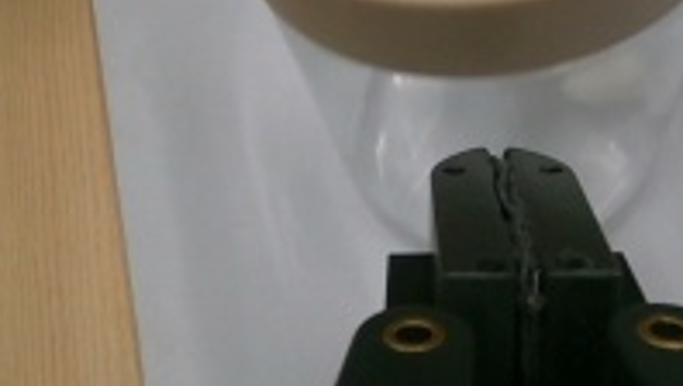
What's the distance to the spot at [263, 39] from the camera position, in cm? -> It's about 21.6 cm away.
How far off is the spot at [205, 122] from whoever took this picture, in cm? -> The camera is 20.8 cm from the spot at [205, 122].
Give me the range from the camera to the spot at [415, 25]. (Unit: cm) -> Estimated at 9.3 cm.
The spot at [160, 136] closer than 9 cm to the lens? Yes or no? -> No
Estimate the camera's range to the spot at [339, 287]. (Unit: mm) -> Approximately 179 mm.
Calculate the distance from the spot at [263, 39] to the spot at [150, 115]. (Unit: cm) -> Roughly 3.8 cm.
